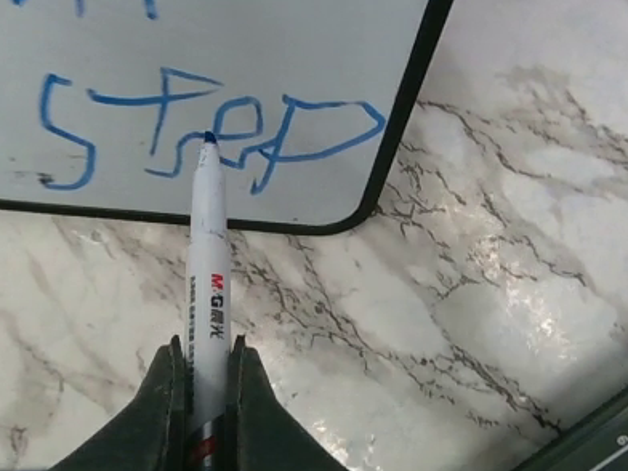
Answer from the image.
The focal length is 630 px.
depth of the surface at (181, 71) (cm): 18.1
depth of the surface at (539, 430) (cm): 24.5
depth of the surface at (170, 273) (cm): 25.0
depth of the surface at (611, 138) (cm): 23.2
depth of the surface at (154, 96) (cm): 18.9
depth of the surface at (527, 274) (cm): 24.0
